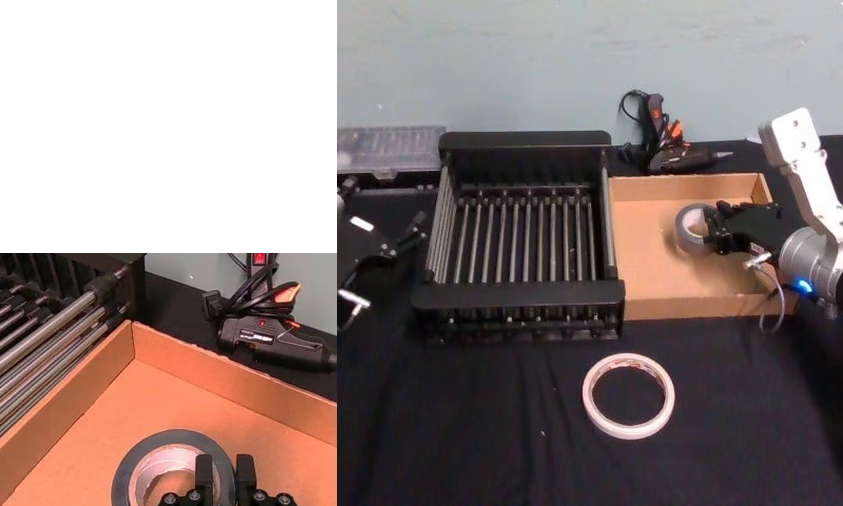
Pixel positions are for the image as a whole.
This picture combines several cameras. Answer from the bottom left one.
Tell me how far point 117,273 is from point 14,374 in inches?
3.71

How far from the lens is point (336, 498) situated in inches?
8.67

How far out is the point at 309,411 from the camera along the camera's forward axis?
0.23m

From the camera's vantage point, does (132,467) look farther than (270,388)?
No

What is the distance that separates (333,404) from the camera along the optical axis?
22.1cm

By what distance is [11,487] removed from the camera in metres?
0.23

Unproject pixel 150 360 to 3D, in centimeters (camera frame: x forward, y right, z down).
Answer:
(29.3, -1.4, -1.6)

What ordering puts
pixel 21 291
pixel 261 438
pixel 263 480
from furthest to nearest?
pixel 21 291 > pixel 261 438 > pixel 263 480

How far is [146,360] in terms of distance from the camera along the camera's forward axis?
0.30 m

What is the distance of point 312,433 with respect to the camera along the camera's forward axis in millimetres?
247

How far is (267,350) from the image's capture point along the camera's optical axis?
0.28 meters

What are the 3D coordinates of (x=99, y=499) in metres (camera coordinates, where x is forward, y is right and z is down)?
(0.225, -0.041, 0.072)

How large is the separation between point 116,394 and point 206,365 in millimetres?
73

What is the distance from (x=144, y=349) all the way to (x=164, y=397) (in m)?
0.04

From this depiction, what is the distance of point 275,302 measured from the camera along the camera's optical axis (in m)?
0.27

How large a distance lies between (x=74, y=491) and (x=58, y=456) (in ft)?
0.09

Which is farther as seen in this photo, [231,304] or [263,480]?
[231,304]
